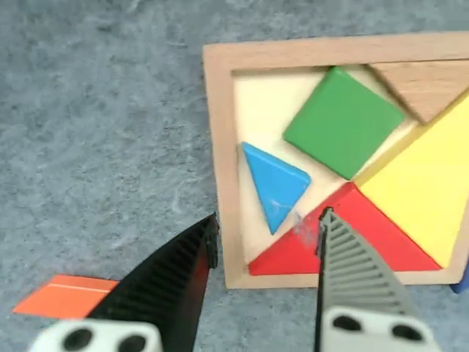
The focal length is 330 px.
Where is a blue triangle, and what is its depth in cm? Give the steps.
Pixel: (275, 184)
Opposite edges: (256, 189), (306, 172)
Span in pixels = √((306 - 256)² + (189 - 172)²) = 53 px
True span ≈ 2.3 cm
Depth = focal length × true span / span in pixels = 330 × 2.3 / 53 = 14.3 cm
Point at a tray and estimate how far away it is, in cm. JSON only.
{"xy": [220, 146], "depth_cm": 14.0}
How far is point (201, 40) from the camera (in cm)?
13.1
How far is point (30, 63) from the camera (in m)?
0.14
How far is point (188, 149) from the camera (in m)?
0.15
